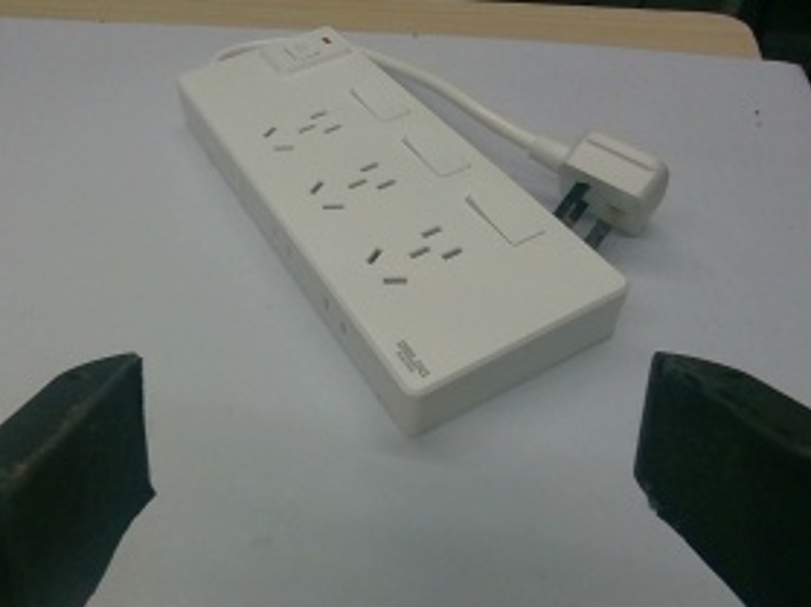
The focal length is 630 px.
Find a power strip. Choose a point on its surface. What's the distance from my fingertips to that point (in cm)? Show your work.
Where the fingertips would meet: pixel (383, 384), depth: about 11.2 cm
Power strip: pixel (460, 291), depth: about 20.8 cm
Forward = object depth - fingertip depth = 20.8 - 11.2 = 9.6 cm
Right of the fingertips: about 3.3 cm
Down from the fingertips: about -2.5 cm
Total distance = sqrt(forward^2 + right^2 + down^2) = sqrt(9.6^2 + 3.3^2 + (-2.5)^2) = 10.5 cm
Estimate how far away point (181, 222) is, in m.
0.278
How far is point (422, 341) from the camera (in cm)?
19.7
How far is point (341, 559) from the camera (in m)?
0.182
